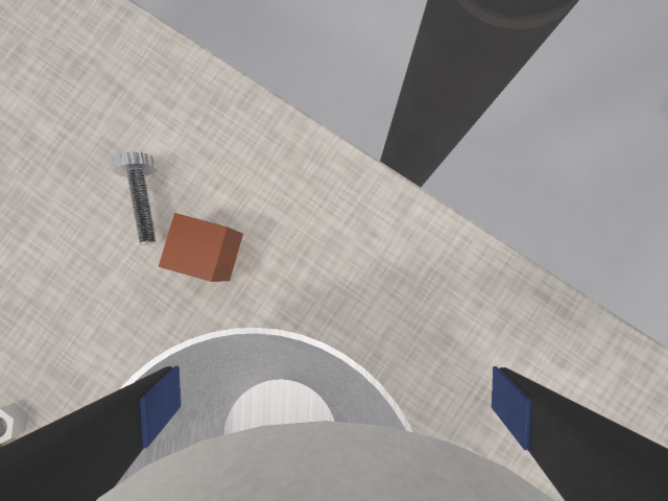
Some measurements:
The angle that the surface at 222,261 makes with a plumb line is 1°.
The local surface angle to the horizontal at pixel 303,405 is 0°.
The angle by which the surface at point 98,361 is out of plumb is 90°.
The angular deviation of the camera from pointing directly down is 4°.
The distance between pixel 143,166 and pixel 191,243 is 63 mm.
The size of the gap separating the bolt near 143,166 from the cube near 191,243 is 15 mm.
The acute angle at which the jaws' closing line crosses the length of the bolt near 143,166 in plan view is 78°.
